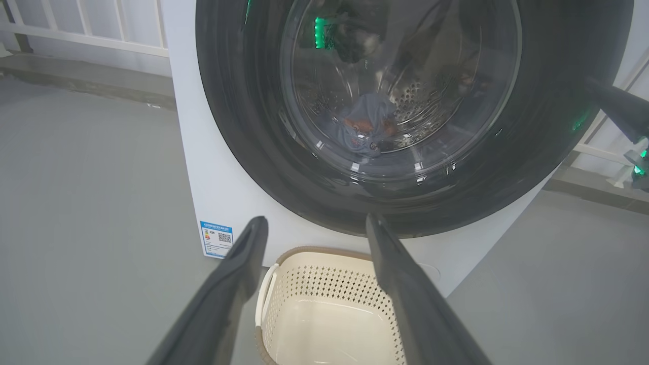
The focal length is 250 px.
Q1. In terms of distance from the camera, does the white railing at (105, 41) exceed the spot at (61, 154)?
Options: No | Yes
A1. Yes

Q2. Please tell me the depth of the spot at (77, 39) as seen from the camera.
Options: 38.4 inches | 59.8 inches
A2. 38.4 inches

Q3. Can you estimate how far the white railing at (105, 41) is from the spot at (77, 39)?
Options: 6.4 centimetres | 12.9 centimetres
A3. 12.9 centimetres

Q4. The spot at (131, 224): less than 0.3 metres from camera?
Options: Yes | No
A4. No

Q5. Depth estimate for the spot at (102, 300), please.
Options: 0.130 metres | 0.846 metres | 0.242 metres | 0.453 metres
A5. 0.453 metres

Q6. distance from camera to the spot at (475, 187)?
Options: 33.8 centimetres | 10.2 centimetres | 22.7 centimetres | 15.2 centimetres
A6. 33.8 centimetres

